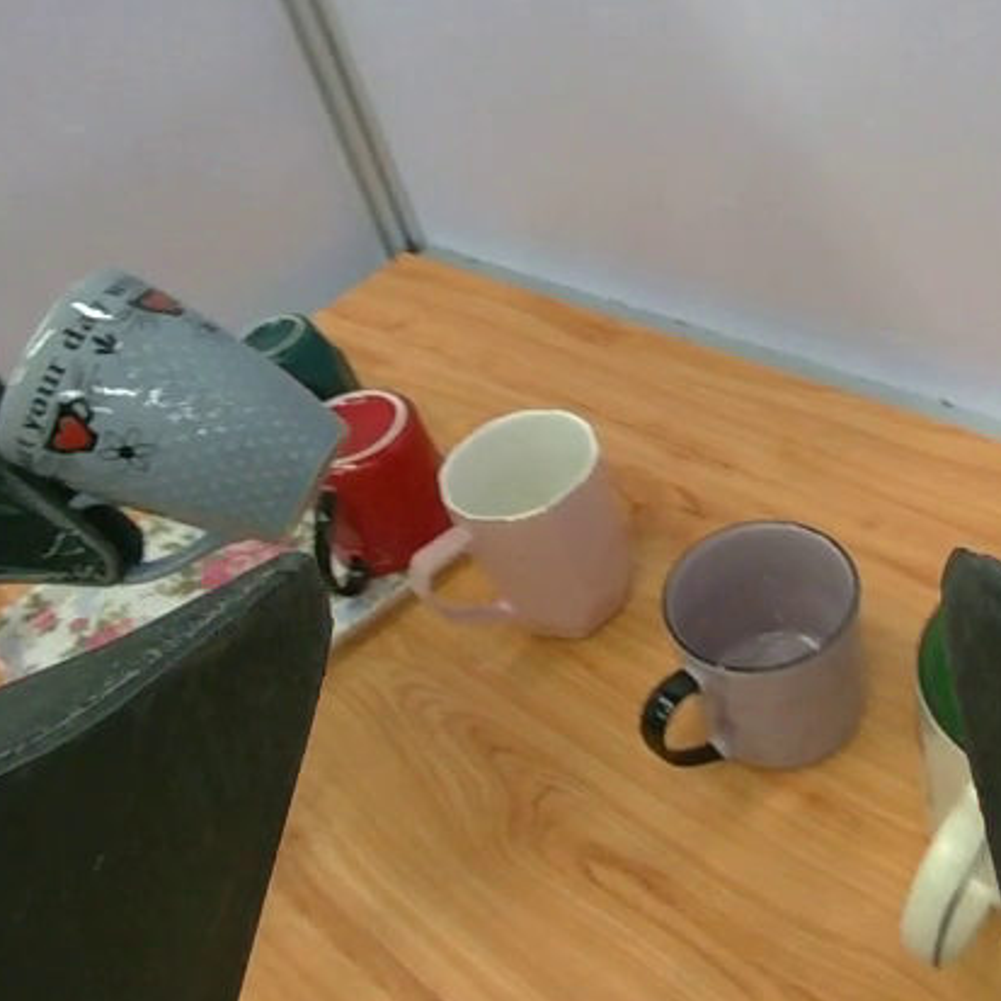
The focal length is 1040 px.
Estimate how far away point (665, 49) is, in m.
0.66
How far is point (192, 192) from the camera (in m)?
0.86
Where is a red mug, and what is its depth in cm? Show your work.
Pixel: (384, 478)
Edges: (367, 391), (400, 570)
Size in pixels = √((400 − 367)² + (570 − 391)²) = 182 px
True size ≈ 11.3 cm
Distance = focal length × true size ÷ size in pixels = 1040 × 11.3 ÷ 182 = 64.6 cm
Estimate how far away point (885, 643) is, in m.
0.54
